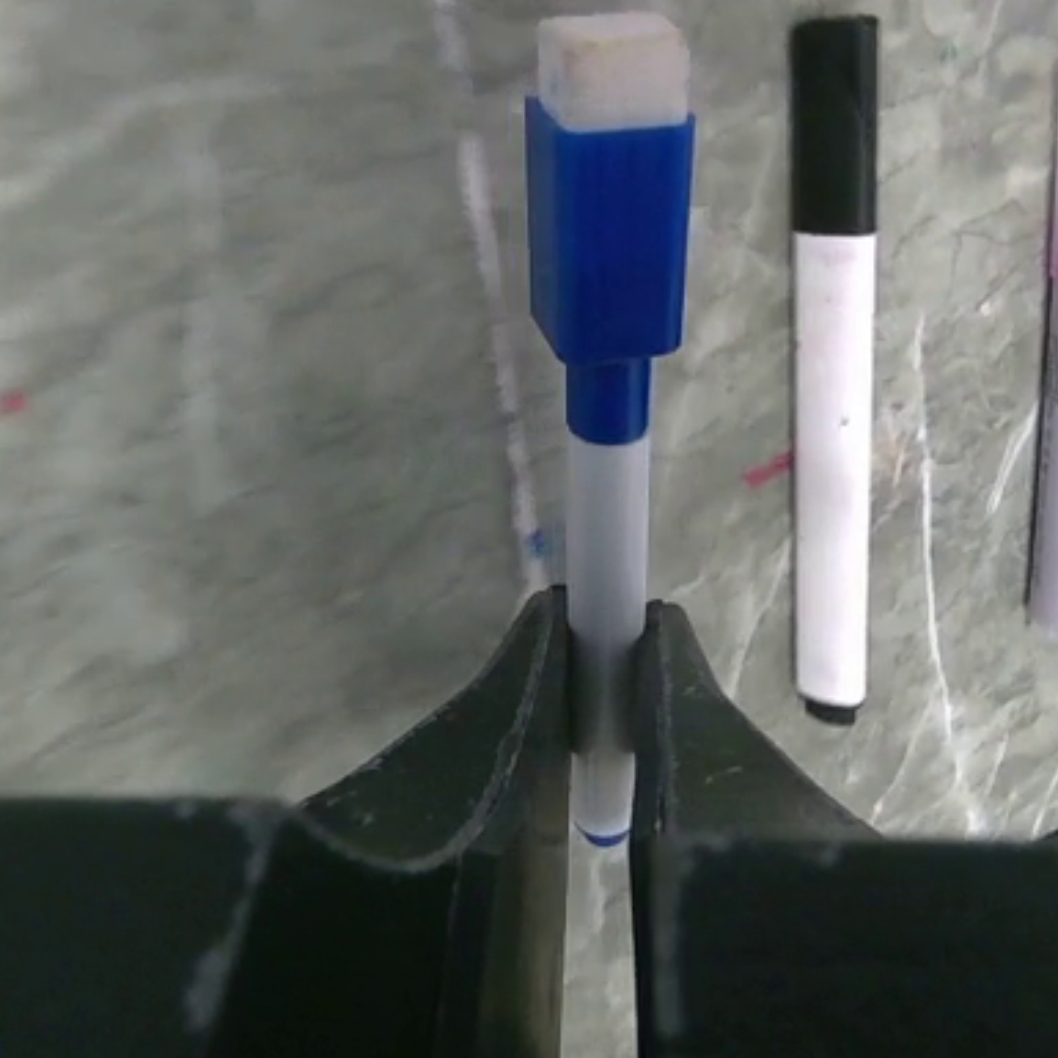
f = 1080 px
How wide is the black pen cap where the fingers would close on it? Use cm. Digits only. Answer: 1.2
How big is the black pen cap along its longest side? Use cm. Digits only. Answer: 3.0
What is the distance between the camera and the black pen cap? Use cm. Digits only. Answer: 15.3
